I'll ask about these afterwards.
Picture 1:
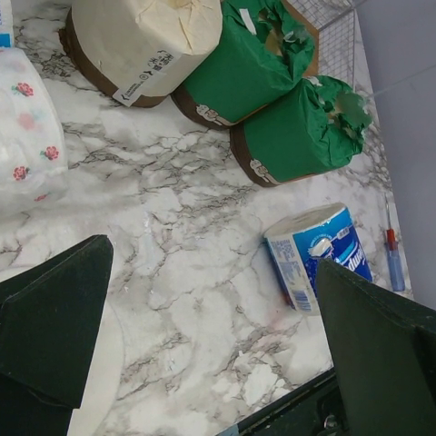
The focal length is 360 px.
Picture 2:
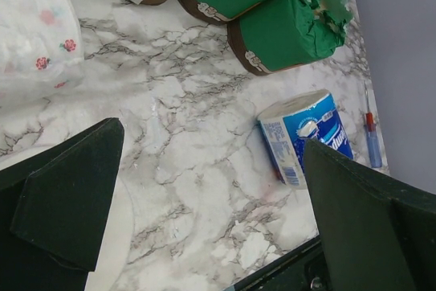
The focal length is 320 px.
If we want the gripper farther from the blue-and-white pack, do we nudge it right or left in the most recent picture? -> Left.
